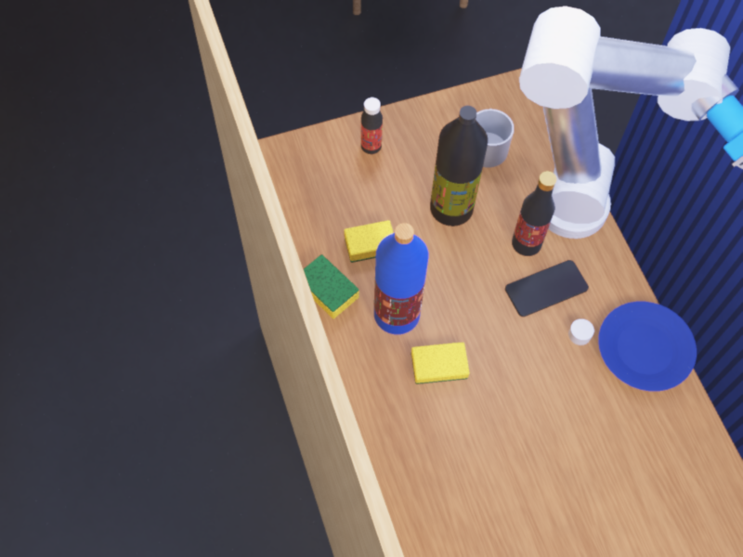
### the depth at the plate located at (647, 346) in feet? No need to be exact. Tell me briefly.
About 6 ft.

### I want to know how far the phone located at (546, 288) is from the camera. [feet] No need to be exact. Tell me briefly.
6 ft from the camera.

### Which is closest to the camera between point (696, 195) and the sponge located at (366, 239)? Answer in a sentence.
The sponge located at (366, 239) is nearer.

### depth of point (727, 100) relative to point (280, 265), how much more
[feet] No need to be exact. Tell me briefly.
1 ft, approximately.

